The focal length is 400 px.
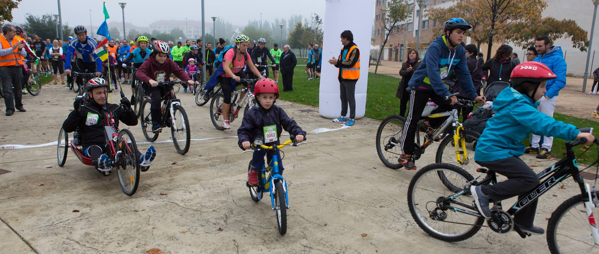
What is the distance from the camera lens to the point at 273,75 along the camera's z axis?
66.0ft

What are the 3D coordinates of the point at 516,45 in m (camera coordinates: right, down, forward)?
(18.34, -6.87, 33.69)

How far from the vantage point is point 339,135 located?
7.83 m

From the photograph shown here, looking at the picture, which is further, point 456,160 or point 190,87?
point 190,87

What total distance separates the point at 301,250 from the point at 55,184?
3238mm

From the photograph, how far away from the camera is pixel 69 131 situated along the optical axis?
4.81 meters

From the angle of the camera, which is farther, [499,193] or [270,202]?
[270,202]

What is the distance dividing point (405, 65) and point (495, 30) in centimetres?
2039

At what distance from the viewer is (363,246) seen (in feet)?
11.1

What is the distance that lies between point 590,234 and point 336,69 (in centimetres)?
713

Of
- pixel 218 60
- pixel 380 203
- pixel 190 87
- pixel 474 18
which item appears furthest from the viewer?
pixel 474 18

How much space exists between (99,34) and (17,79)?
209 centimetres

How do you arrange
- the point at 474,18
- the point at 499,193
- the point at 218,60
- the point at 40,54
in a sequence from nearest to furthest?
the point at 499,193
the point at 218,60
the point at 40,54
the point at 474,18

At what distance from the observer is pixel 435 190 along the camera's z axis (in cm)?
346

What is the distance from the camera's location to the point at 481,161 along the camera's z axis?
126 inches

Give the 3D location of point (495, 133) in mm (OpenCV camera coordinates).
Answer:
(1516, 49, 3082)

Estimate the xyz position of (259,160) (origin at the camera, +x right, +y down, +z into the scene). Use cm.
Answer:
(-39, 32, 384)

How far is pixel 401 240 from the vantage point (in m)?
3.48

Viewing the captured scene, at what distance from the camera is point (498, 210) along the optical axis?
123 inches

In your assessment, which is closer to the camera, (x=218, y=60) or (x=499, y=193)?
(x=499, y=193)

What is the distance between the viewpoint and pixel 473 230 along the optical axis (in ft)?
10.9

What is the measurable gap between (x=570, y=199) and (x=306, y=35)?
6287cm

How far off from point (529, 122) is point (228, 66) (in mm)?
5785
